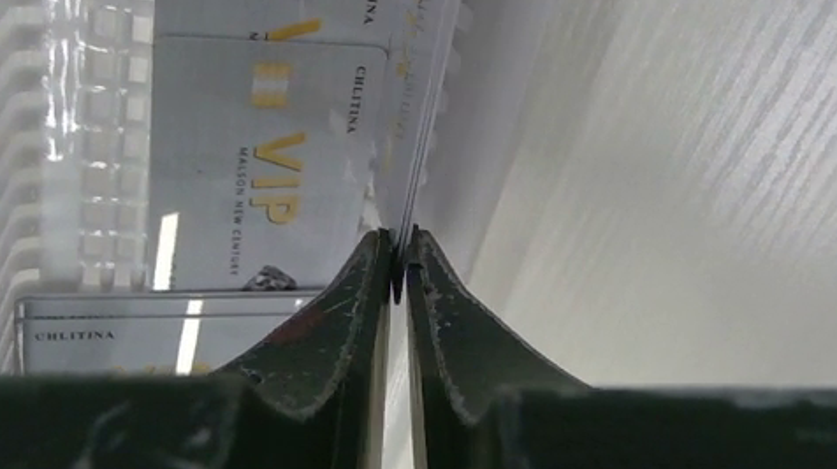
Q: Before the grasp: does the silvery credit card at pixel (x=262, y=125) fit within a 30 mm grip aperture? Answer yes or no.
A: no
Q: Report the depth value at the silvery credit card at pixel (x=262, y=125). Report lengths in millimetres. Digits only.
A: 155
